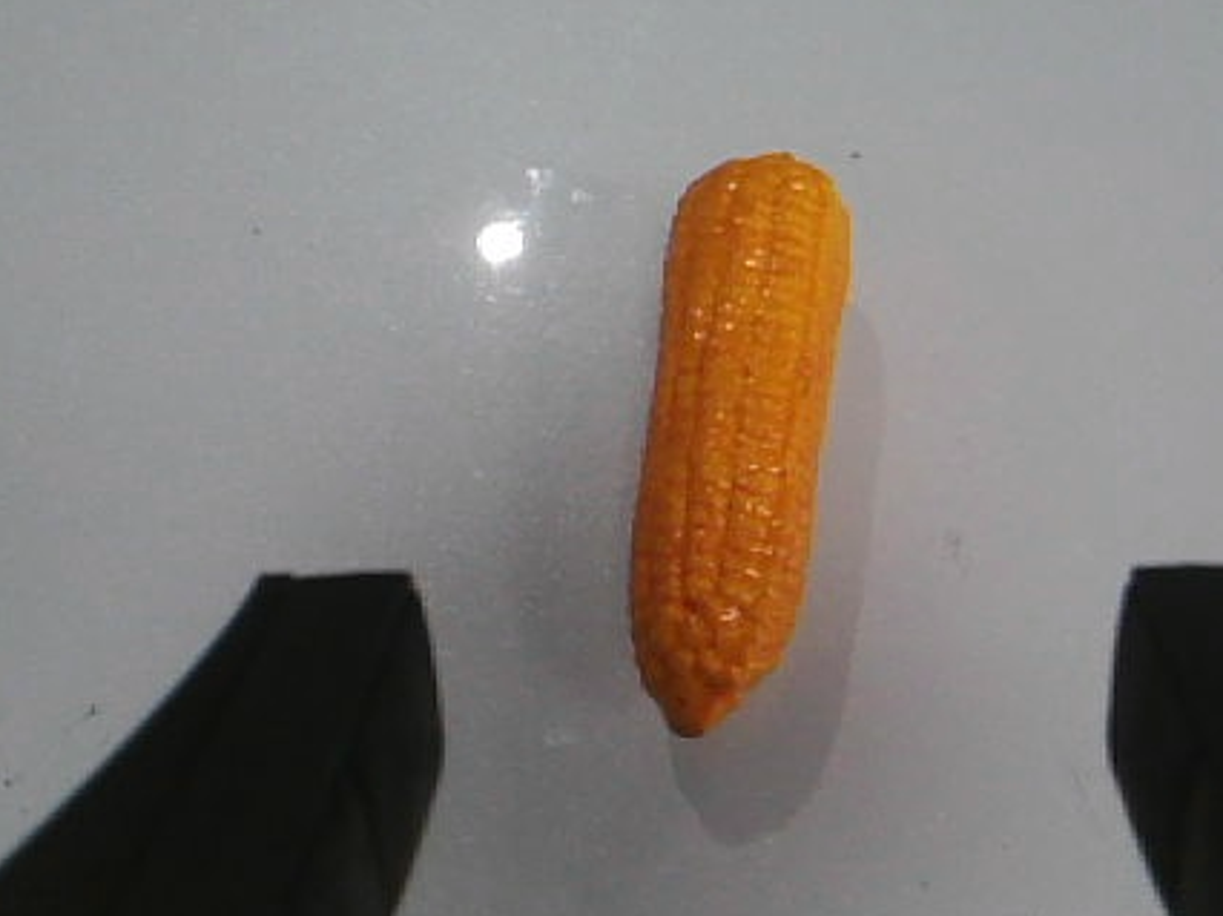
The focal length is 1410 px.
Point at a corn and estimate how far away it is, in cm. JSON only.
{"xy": [759, 251], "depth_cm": 32.2}
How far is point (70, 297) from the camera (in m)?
0.370
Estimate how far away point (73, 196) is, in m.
0.385
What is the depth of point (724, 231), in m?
0.326
